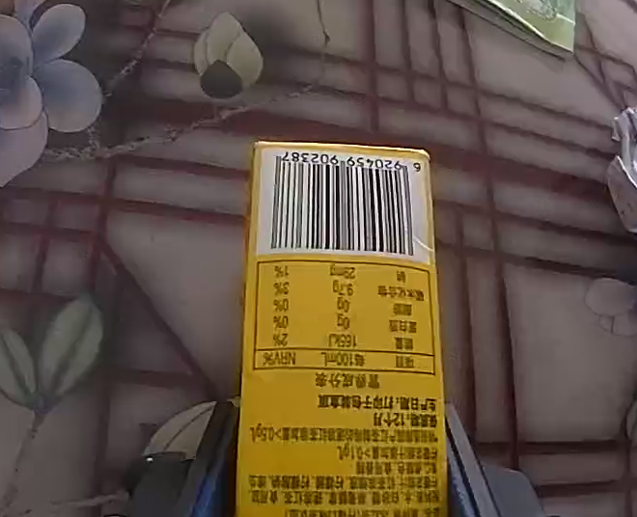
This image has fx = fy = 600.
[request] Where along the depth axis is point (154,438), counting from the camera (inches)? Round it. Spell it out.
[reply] Six inches
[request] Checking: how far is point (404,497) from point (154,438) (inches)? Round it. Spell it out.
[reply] Three inches
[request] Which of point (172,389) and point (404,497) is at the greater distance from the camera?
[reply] Point (172,389)
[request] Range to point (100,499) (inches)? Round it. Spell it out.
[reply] Five inches
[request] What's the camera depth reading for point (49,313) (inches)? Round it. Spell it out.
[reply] Six inches
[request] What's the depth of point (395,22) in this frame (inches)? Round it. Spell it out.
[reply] Nine inches
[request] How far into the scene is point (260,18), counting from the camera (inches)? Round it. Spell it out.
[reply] Eight inches
